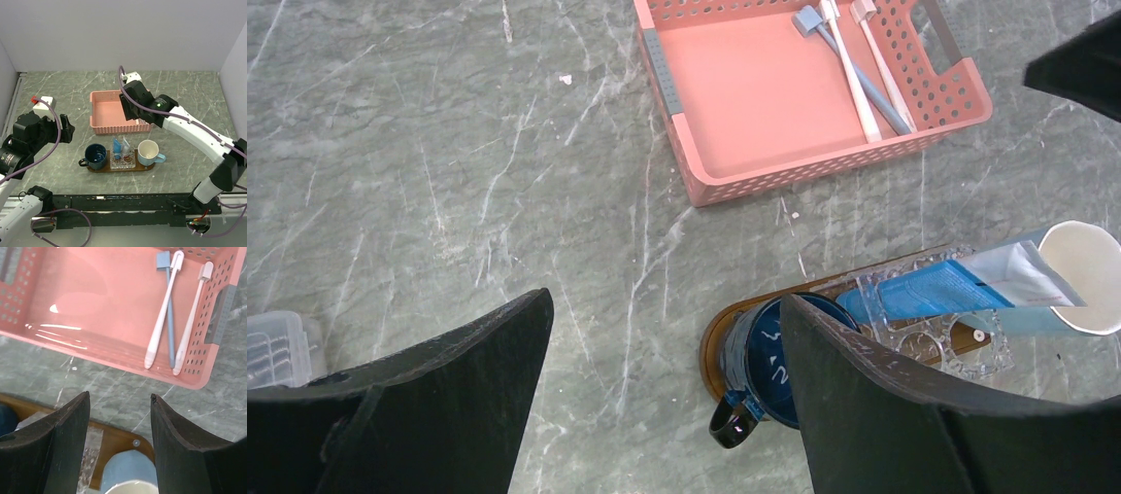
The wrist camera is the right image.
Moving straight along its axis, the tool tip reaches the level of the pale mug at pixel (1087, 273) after 12.0 cm.
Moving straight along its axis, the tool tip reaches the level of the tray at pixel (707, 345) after 9.0 cm.
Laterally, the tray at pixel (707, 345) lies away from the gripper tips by 2.6 cm right.
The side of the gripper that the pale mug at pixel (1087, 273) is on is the right.
